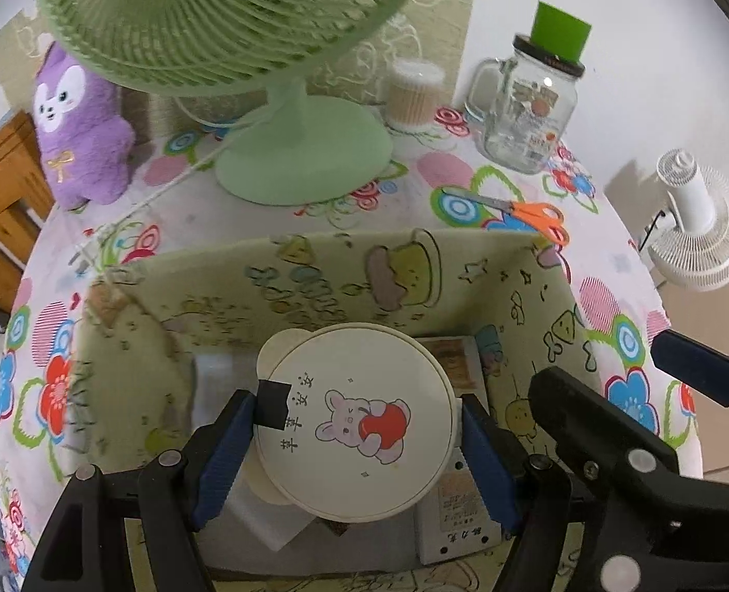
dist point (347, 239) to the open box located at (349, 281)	2.1 centimeters.
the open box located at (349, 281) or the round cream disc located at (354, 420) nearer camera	The round cream disc.
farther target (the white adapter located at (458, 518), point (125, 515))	The white adapter located at (458, 518).
